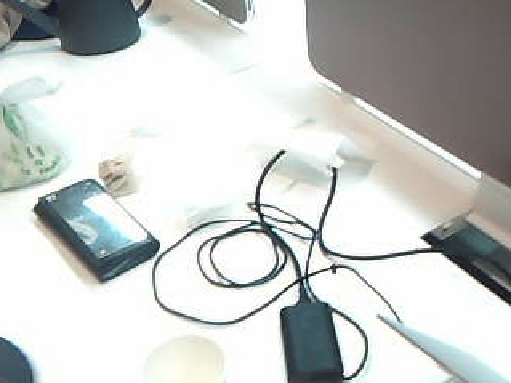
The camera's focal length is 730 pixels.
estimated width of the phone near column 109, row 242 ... 0.080 m
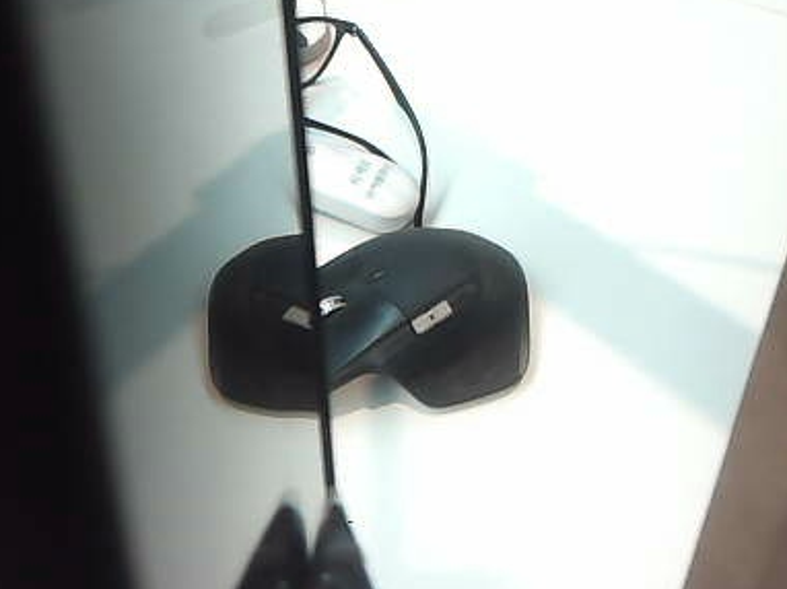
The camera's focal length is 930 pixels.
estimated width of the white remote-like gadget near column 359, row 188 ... 0.056 m
